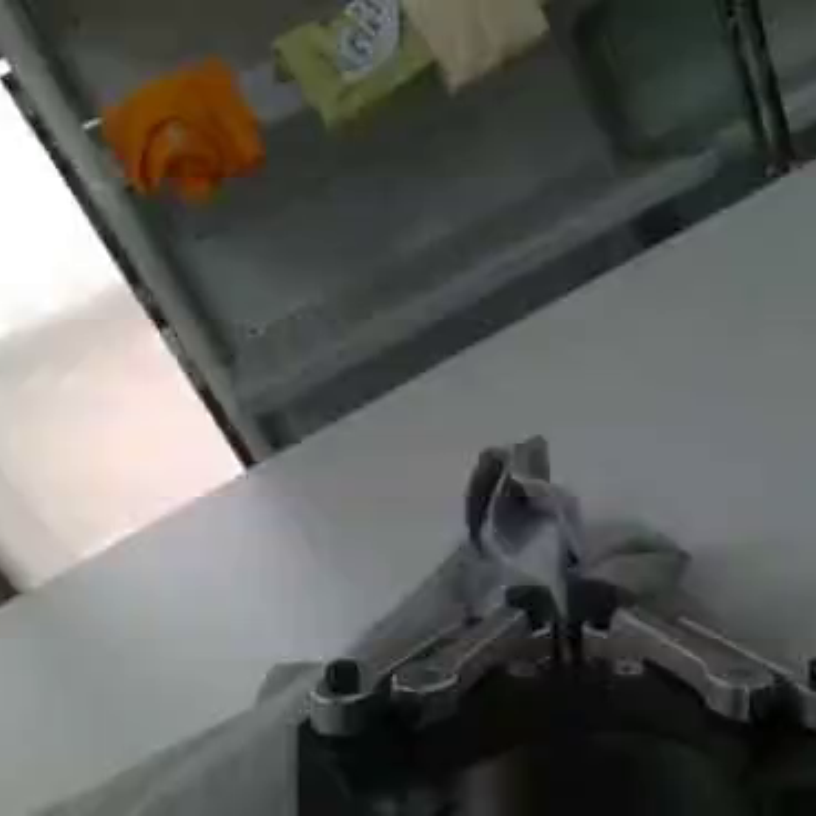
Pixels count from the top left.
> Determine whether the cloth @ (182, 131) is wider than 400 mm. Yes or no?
No
